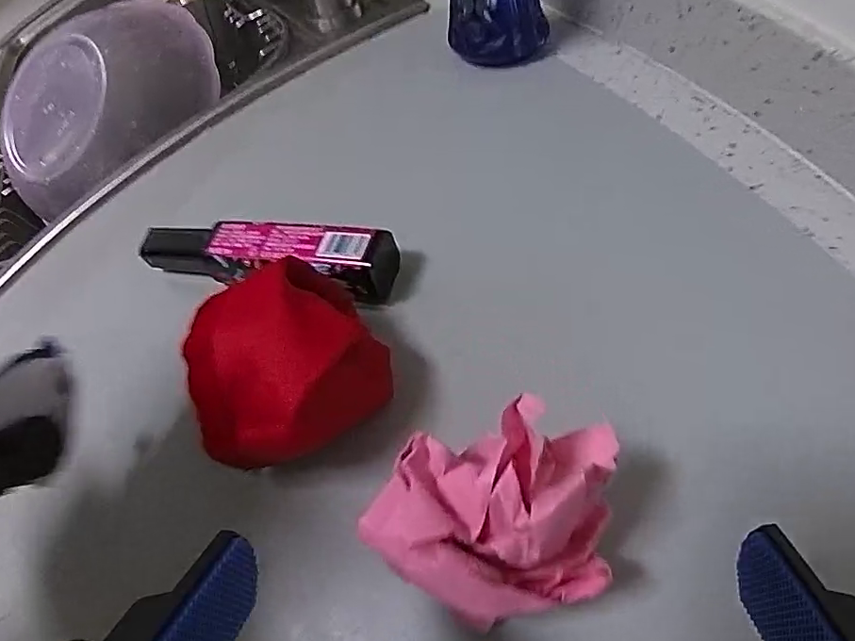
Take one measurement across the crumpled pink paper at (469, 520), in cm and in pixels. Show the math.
Physical span ≈ 6.0 cm
Endpoints: (371, 548), (608, 483)
Apparent span = √((608 - 371)² + (548 - 483)²) = 246 px
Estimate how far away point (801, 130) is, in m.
0.215
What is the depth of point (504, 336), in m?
0.204
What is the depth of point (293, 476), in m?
0.189
